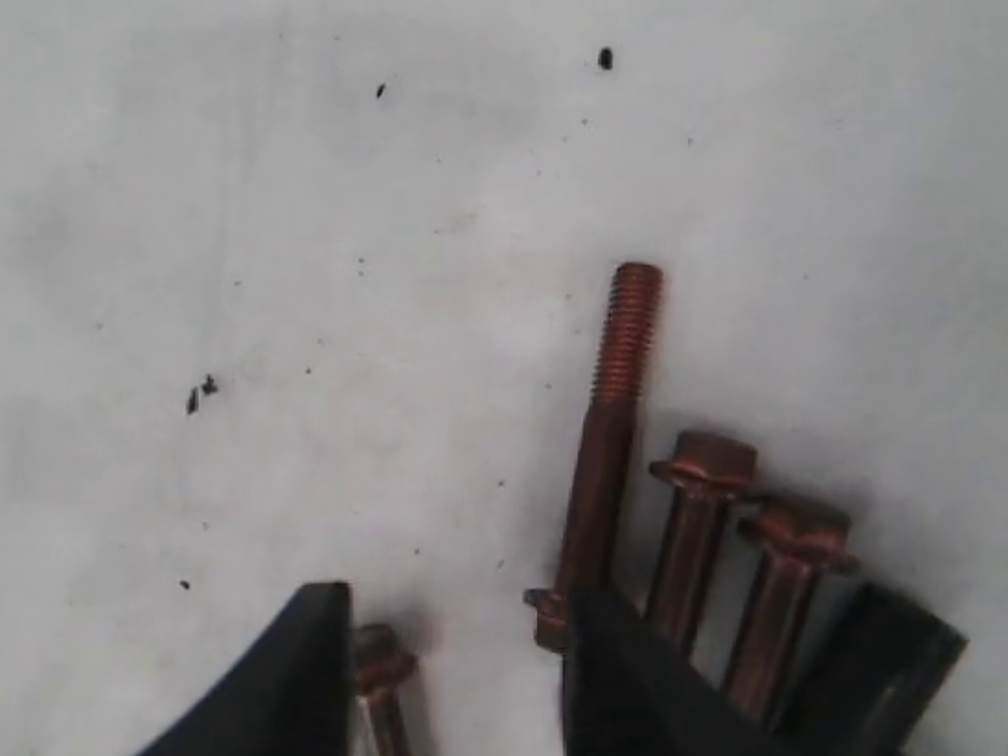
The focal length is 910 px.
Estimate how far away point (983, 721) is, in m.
0.162
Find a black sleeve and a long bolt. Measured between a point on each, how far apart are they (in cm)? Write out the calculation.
Black sleeve: pixel (882, 672), depth ≈ 15.2 cm
Long bolt: pixel (606, 444), depth ≈ 16.9 cm
Difference across the image ≈ 5.6 cm
Depth difference = 16.9 − 15.2 = 1.7 cm
Total distance = √(difference across the image² + depth difference²) = √(5.6² + 1.7²) = 5.9 cm
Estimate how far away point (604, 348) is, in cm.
17.3
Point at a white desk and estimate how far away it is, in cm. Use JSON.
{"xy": [138, 276], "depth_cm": 20.8}
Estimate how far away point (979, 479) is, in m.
0.162
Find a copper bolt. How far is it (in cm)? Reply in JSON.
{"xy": [385, 727], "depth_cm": 18.2}
